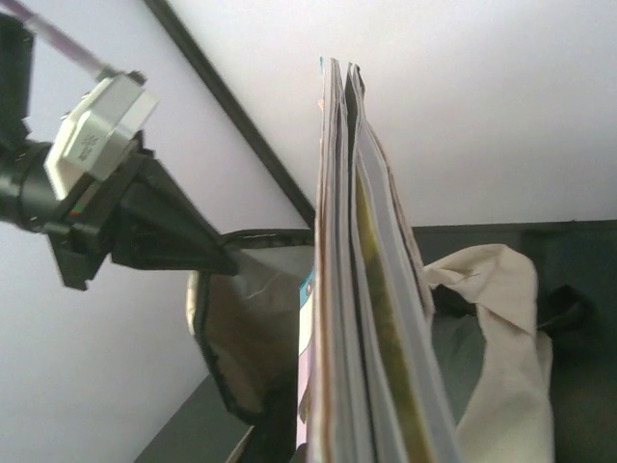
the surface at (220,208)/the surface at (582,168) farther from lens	the surface at (220,208)
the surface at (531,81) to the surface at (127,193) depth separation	9 inches
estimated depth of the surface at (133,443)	30 inches
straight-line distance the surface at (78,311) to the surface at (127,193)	23 inches
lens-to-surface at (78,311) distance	29 inches
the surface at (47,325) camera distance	27 inches
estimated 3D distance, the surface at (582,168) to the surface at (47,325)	33 inches
